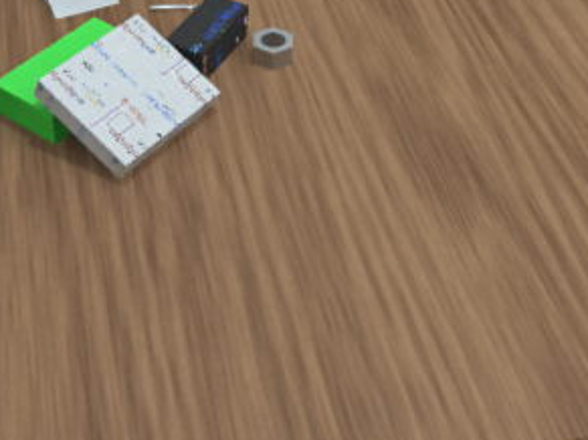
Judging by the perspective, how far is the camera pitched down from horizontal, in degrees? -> 45°.
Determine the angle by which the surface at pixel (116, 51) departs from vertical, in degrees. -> 66°.
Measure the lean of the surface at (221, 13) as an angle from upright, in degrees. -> 89°.
